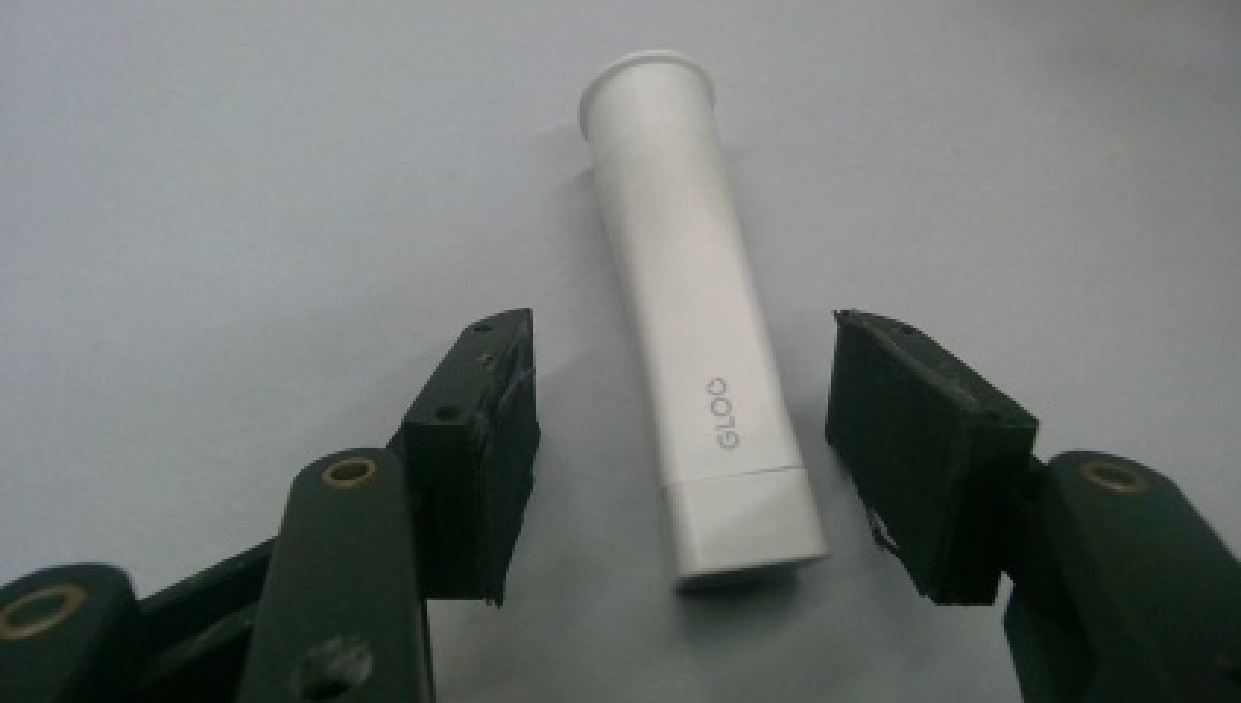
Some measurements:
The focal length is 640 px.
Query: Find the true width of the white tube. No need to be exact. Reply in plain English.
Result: My estimate is 18 mm.
